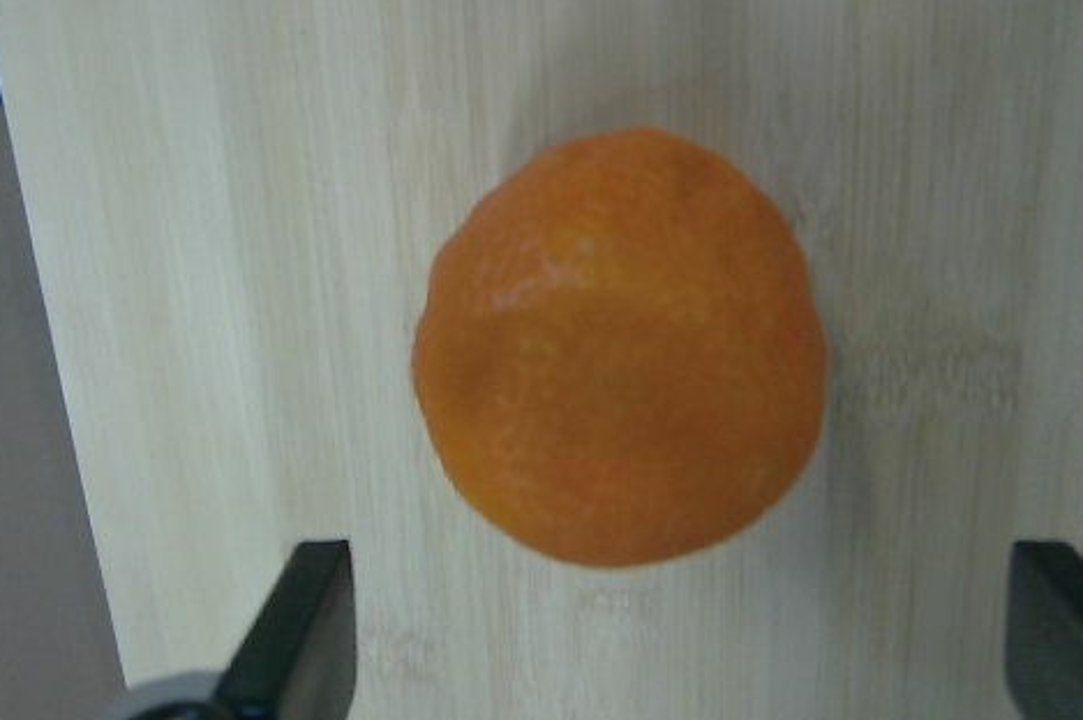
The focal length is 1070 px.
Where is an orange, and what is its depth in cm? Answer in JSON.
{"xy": [620, 358], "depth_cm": 16.3}
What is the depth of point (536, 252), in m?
0.170
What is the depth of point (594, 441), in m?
0.166
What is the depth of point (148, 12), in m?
0.234
